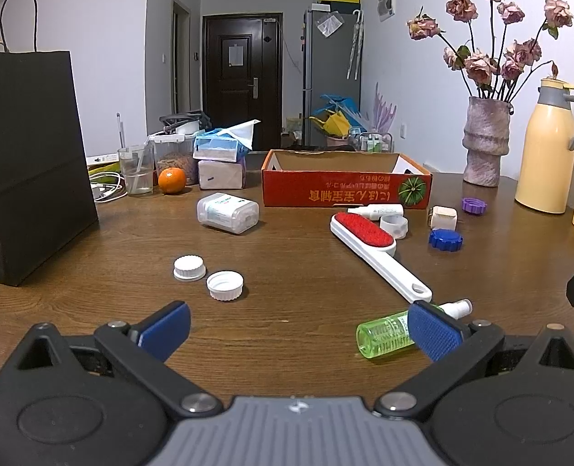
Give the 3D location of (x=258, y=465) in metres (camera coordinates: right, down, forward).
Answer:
(-0.005, 0.037, 0.045)

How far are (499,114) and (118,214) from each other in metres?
0.917

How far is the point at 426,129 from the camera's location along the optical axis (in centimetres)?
171.8

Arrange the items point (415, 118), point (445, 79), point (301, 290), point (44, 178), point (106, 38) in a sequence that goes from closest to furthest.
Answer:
point (301, 290)
point (44, 178)
point (445, 79)
point (415, 118)
point (106, 38)

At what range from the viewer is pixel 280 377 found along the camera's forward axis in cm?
26.5

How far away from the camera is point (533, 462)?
35 mm

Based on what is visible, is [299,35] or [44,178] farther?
[299,35]

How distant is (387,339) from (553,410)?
0.244 meters

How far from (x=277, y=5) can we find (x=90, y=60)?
2927mm

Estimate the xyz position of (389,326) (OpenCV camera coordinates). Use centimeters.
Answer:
(9.0, 8.3, 28.3)

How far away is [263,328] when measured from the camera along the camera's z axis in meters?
0.324

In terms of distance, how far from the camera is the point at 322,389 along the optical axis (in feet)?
0.830

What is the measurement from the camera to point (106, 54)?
7.840ft

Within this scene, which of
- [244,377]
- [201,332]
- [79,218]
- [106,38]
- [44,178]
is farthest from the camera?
[106,38]

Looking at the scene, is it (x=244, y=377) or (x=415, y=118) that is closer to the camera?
(x=244, y=377)

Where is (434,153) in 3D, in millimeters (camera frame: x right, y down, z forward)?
(776, -416, 1647)

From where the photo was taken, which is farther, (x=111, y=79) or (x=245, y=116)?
(x=245, y=116)

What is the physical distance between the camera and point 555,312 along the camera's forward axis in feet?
1.012

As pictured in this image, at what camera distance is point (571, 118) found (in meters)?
0.535

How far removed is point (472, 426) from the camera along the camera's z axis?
0.048 m

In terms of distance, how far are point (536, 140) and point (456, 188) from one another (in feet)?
0.814

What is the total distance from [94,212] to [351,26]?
3147 mm

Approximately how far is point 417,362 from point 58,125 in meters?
0.592
